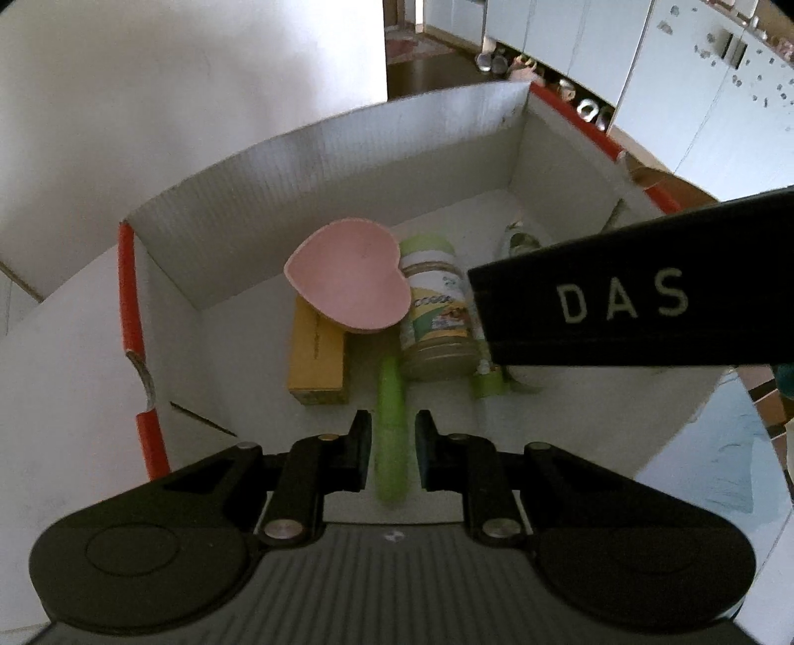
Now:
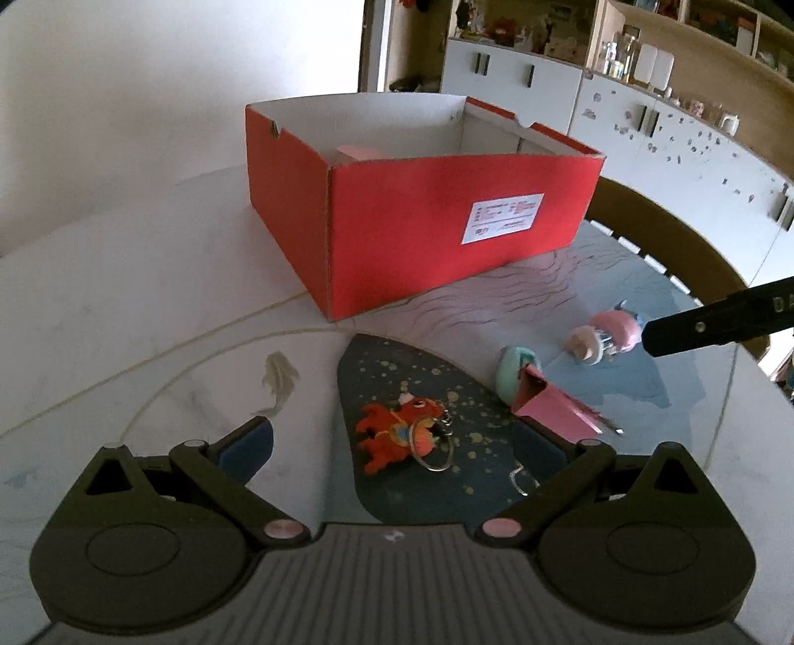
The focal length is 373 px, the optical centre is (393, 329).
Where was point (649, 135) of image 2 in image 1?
[734, 67]
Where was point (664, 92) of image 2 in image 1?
[749, 20]
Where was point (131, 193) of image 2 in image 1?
[124, 162]
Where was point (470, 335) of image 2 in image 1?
hidden
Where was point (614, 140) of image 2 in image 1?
[693, 62]
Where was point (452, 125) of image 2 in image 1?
[504, 131]
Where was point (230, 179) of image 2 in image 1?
hidden
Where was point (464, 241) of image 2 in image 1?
hidden
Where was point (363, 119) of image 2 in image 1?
[336, 163]
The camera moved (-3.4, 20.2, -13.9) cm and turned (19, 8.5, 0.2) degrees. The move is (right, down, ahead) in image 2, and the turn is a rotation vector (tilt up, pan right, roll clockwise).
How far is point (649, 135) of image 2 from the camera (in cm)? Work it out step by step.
In image 1: (734, 67)
Lens distortion: too large to triangulate
Estimated depth ≈ 128.1 cm
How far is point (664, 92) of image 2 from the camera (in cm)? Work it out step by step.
In image 1: (749, 20)
Lens distortion: too large to triangulate
Estimated depth ≈ 126.8 cm
